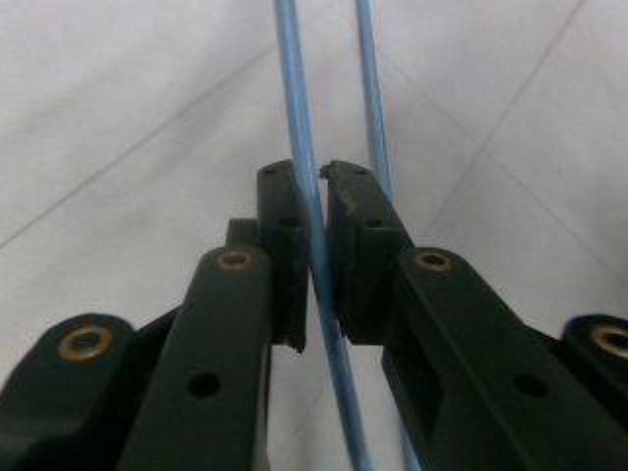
From the camera, how far is the surface at x=136, y=344? Answer in cm. -> About 6.2cm.
How far back from the lens is the surface at x=277, y=157? Answer in cm. -> About 15.0cm.
am i right that the surface at x=126, y=177 is further from camera than the surface at x=532, y=181
Reply YES or NO. -> NO.
Estimate the distance between the camera and the surface at x=366, y=22. Answer in cm. -> About 19.4cm.
Give me the depth of the surface at x=32, y=258. Answer in cm. -> About 10.8cm.
